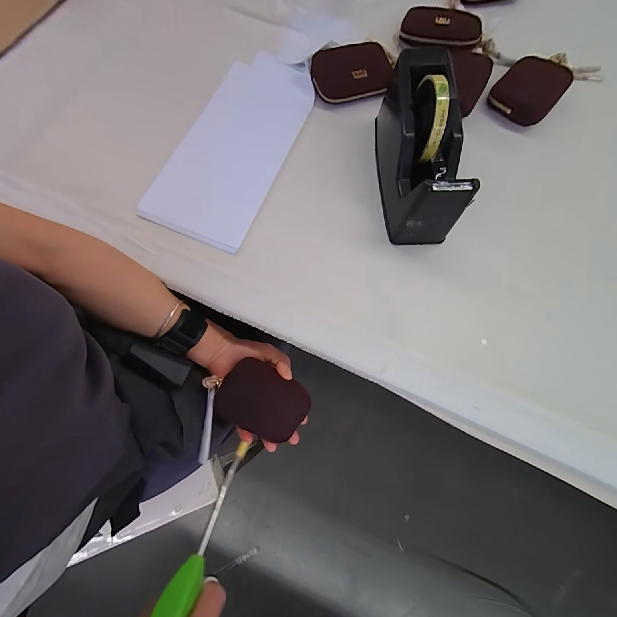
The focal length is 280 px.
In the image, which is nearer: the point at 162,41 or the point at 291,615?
the point at 162,41

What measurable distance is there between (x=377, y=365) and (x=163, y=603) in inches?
10.25

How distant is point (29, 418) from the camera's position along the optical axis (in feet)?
0.54

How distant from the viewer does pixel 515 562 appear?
0.87 m

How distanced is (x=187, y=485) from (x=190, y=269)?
1.208 ft

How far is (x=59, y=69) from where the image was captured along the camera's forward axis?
1.365 ft

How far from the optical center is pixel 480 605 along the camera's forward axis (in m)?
0.83

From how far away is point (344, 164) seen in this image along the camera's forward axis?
15.41 inches

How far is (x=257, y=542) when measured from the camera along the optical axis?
2.954ft

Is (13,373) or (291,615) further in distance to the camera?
(291,615)

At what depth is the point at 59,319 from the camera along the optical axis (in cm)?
21.0

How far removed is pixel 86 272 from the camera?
0.27m

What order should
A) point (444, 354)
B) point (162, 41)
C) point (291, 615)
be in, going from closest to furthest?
point (444, 354) → point (162, 41) → point (291, 615)

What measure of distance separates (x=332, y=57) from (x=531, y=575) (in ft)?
4.74

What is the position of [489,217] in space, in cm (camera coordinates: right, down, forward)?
(24.6, -12.4, 37.5)

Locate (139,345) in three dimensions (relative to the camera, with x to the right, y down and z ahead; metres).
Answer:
(-0.190, 0.042, 0.309)

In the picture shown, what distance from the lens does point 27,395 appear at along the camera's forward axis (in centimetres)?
16.7

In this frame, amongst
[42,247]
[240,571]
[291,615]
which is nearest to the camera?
[42,247]

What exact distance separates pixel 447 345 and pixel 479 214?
0.616 feet

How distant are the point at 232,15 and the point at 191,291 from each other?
1.555 feet

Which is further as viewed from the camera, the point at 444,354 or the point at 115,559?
the point at 115,559

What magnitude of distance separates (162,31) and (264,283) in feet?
1.55

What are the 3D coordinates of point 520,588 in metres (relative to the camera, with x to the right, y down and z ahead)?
(0.652, 0.860, 0.845)
